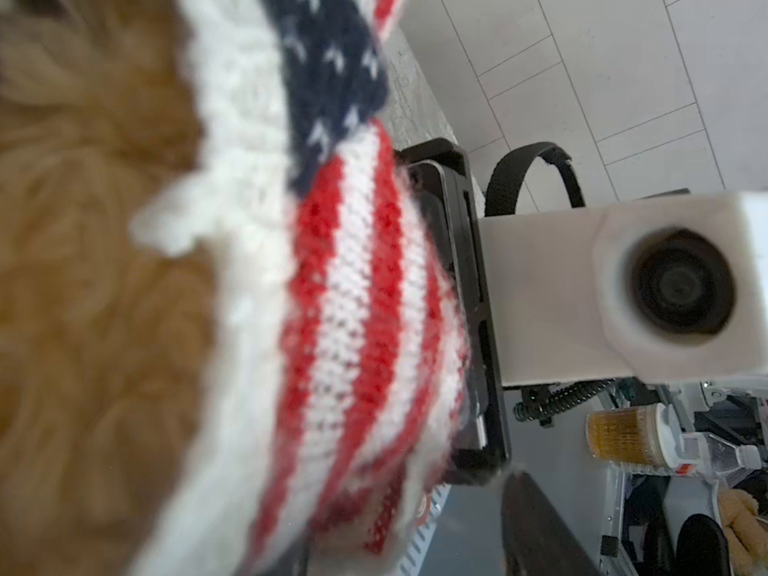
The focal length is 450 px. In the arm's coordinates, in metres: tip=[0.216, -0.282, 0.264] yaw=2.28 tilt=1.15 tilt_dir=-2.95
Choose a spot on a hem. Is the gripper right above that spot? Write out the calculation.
Hem: at (362, 295)
Where the gripper would land: (400, 496)
Gap right in the picture: about -0.041 m
Gap up in the picture: about 0.023 m
Picture right, in the arm's axes = (cos(yaw), sin(yaw)) = (cos(2.28), sin(2.28)) = (-0.651, 0.759)
Picture up, in the arm's axes = (-sin(yaw), cos(yaw)) = (-0.759, -0.651)
Move = gap right * picture right + gap up * picture up = -0.041 * (-0.651, 0.759) + 0.023 * (-0.759, -0.651) = (0.009, -0.046) m
Goal = tip + move = (0.216, -0.282) + (0.009, -0.046) = (0.225, -0.328) m
Length of the move = sqrt(0.009^2 + (-0.046)^2) = 0.047 m
Lined up (within 0.02 m)? 0.047 >= 0.02, so no
